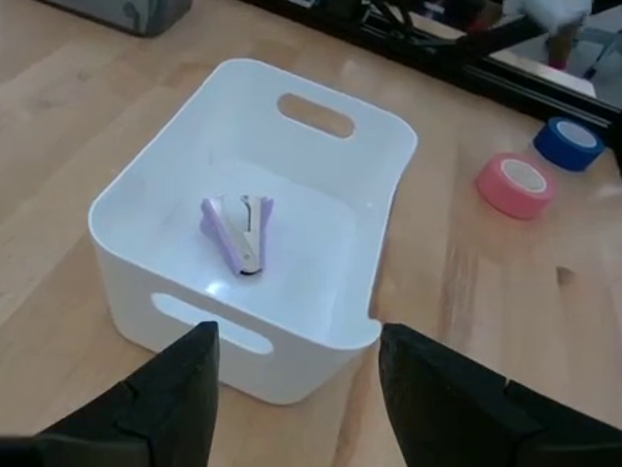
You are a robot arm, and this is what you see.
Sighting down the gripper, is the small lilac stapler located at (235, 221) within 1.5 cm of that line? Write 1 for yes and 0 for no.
0

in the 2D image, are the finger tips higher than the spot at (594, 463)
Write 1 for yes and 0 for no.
1

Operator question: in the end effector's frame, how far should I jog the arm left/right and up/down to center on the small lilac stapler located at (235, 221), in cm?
2 cm to the left, 3 cm down

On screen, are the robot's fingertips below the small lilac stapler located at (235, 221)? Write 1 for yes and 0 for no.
1

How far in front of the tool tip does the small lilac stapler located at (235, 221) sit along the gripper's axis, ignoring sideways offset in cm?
20 cm

